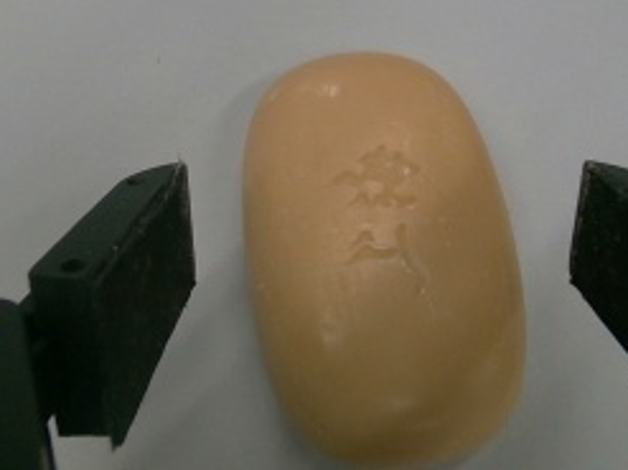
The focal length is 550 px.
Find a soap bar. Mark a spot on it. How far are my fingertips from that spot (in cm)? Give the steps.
Where the fingertips would meet: at (375, 196), depth ≈ 11.2 cm
Soap bar: at (380, 235), depth ≈ 10.9 cm
Ahead = object depth - fingertip depth = 10.9 - 11.2 = -0.3 cm
Right of the fingertips ≈ 0.1 cm
Down from the fingertips ≈ 0.7 cm
Total distance = √(ahead² + right² + down²) = √((-0.3)² + 0.1² + 0.7²) = 0.8 cm
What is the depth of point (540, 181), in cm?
14.3
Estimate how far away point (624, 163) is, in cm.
14.6
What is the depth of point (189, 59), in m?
0.152
